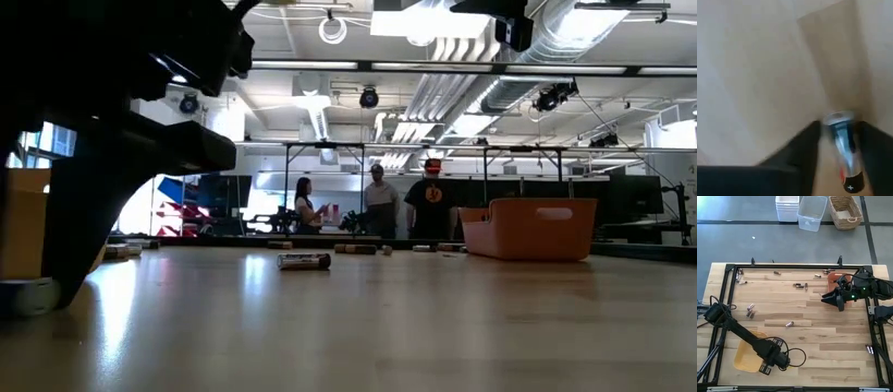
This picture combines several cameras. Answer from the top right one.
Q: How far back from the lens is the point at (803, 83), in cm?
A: Approximately 9.7 centimetres.
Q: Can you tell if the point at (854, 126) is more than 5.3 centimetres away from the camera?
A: yep
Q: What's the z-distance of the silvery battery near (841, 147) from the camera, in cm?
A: Depth: 9.7 centimetres.
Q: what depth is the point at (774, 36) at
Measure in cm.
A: Close to 9.2 centimetres.
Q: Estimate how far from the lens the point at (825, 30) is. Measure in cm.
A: I'd estimate 8.9 centimetres.
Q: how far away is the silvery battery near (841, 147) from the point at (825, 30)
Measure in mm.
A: That's roughly 62 millimetres.
